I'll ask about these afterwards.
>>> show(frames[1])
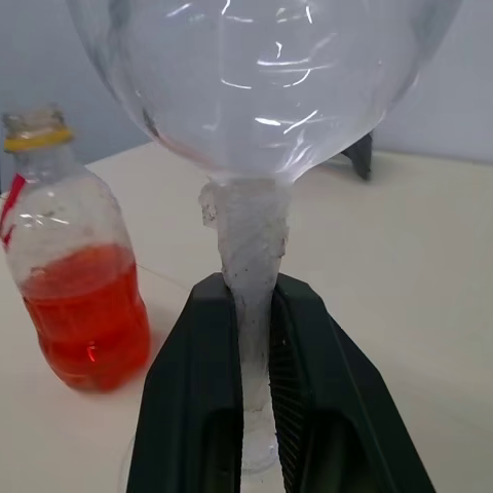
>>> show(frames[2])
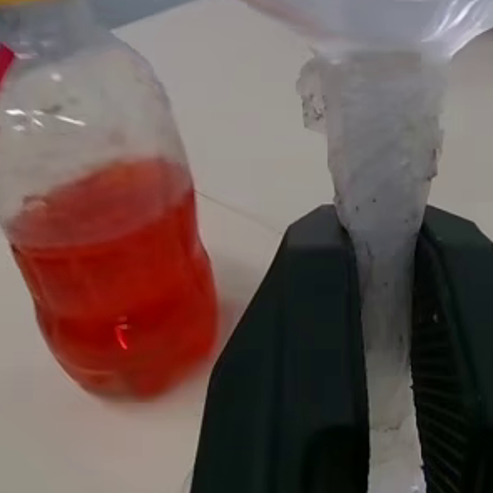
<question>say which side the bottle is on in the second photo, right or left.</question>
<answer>left</answer>
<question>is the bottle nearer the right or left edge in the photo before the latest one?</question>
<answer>left</answer>
